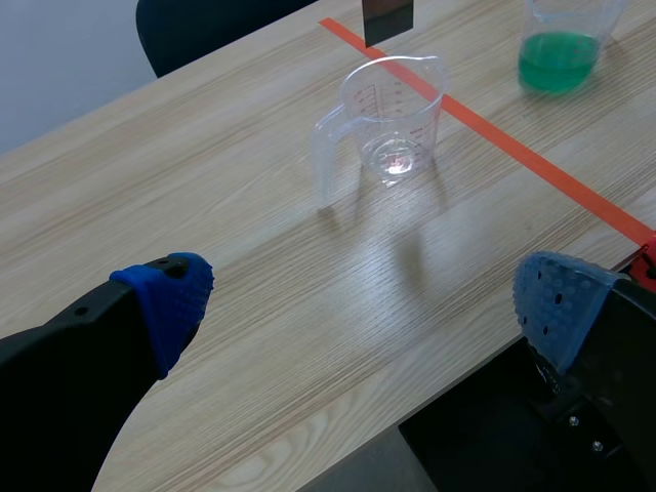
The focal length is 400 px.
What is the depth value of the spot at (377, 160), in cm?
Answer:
Estimated at 38.0 centimeters.
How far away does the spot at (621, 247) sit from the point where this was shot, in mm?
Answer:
I'd estimate 312 millimeters.
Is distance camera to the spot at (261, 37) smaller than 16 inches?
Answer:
No
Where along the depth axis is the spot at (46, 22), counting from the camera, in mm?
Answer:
Roughly 754 millimeters from the viewpoint.
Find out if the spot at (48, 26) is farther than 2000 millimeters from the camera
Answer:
No
